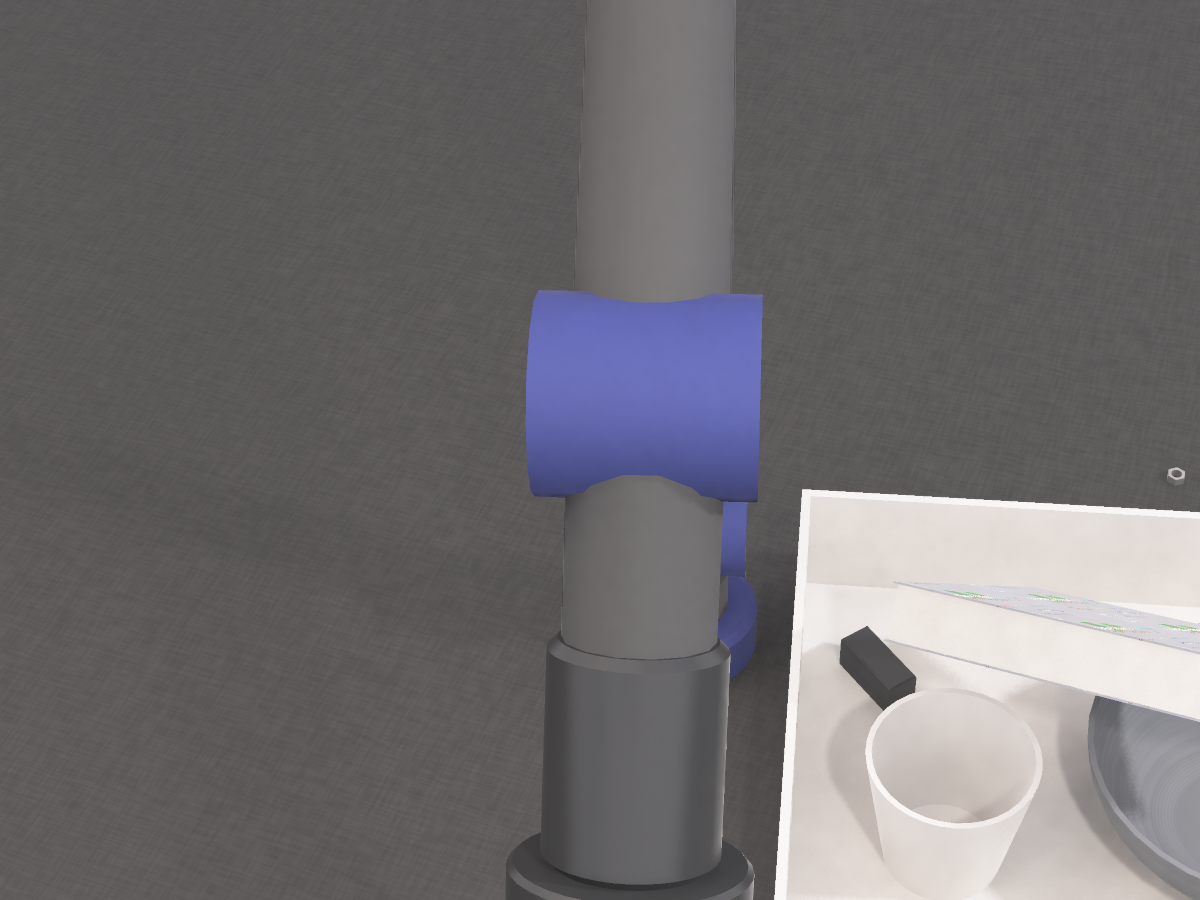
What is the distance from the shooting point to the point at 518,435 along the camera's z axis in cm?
136.3

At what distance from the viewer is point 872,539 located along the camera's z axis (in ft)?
4.040

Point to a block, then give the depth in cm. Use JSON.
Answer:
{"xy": [876, 668], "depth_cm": 118.6}

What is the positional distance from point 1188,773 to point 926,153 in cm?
56.1

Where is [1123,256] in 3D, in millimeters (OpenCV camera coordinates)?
(351, -130, 1467)

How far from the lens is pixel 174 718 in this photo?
1211 mm

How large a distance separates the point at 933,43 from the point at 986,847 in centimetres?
77.6

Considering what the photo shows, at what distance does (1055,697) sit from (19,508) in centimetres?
62.6

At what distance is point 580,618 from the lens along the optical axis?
60.9 centimetres

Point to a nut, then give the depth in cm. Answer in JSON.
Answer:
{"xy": [1176, 473], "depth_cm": 131.7}

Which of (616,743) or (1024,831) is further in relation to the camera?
(1024,831)

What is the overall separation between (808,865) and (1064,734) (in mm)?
165

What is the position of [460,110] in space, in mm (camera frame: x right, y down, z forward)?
(-103, -250, 1611)

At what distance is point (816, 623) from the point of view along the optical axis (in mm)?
1241

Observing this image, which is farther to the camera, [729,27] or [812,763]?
[812,763]

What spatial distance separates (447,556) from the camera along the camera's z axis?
129.1cm

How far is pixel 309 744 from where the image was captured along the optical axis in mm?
1195

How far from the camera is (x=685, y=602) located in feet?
1.981

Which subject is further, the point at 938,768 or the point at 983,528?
the point at 983,528
